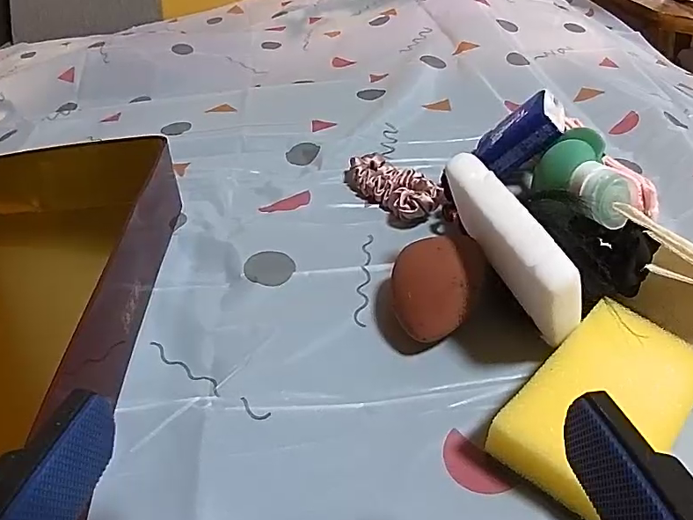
direction to move the yellow rectangular sponge at (612, 358) to reach the brown egg-shaped sponge at (431, 294), left or right: left
the way the white foam block at (514, 250) has to move sideways to be horizontally centred in the shot: left.
Along the image's vertical axis, the white foam block at (514, 250) is displaced from the yellow rectangular sponge at (612, 358) in this direction: up.
